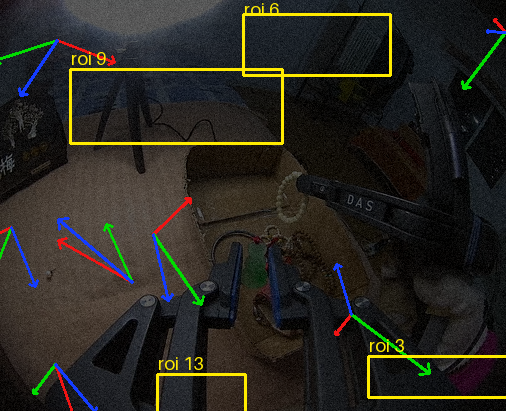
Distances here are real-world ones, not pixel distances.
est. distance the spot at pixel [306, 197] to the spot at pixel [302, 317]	16.5 centimetres
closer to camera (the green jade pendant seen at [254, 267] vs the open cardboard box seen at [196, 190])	The green jade pendant
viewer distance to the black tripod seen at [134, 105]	22.1 centimetres
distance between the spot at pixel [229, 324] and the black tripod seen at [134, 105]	29.2 centimetres
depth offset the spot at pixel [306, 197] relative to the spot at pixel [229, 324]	15.2 centimetres
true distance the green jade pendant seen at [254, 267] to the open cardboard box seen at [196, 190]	18.9 centimetres
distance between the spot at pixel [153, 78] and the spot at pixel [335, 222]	71.2 centimetres
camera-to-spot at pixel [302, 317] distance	6.2 centimetres
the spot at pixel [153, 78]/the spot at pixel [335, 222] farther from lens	The spot at pixel [153, 78]
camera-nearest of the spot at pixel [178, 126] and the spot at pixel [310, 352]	The spot at pixel [310, 352]
